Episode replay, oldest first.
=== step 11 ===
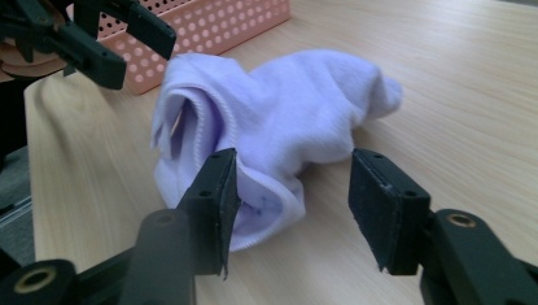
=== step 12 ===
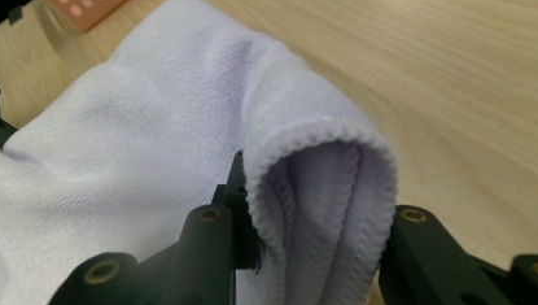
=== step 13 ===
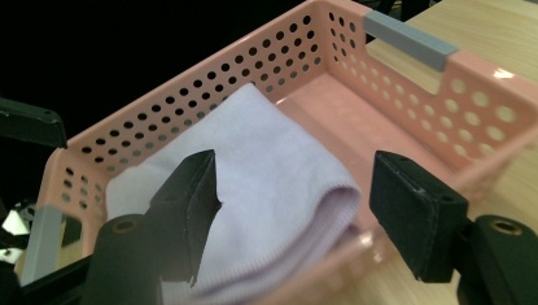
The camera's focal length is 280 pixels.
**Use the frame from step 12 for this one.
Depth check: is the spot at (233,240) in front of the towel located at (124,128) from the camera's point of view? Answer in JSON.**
{"result": true}

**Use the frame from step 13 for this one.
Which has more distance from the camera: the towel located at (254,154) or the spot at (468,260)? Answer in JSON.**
{"result": "towel located at (254,154)"}

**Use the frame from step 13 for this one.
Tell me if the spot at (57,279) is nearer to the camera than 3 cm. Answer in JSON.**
{"result": false}

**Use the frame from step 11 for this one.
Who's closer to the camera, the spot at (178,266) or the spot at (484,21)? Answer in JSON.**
{"result": "spot at (178,266)"}

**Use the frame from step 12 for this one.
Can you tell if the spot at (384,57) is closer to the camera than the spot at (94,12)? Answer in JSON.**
{"result": true}

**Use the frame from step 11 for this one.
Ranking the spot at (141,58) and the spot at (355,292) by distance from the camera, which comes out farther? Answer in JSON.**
{"result": "spot at (141,58)"}

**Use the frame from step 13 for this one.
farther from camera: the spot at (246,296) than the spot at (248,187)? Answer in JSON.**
{"result": false}

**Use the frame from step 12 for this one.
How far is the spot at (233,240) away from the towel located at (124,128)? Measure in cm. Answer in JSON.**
{"result_cm": 12.8}

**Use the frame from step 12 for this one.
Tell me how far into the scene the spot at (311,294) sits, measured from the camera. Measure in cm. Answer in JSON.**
{"result_cm": 8.3}

